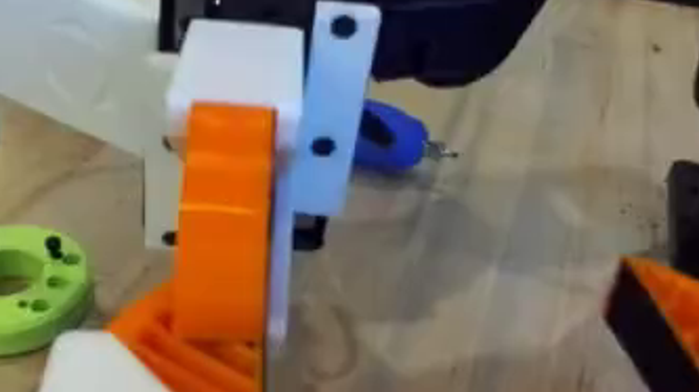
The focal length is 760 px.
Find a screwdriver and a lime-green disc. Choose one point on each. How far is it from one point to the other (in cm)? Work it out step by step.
Screwdriver: pixel (395, 145), depth ~ 51.2 cm
Lime-green disc: pixel (3, 284), depth ~ 42.4 cm
Offset across the image ~ 25.0 cm
Depth offset = 51.2 - 42.4 = 8.8 cm
Distance = sqrt(offset across the image**2 + depth offset**2) = sqrt(25.0**2 + 8.8**2) = 26.5 cm
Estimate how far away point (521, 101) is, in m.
0.64
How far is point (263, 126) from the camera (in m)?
0.17
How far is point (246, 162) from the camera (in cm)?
16.5
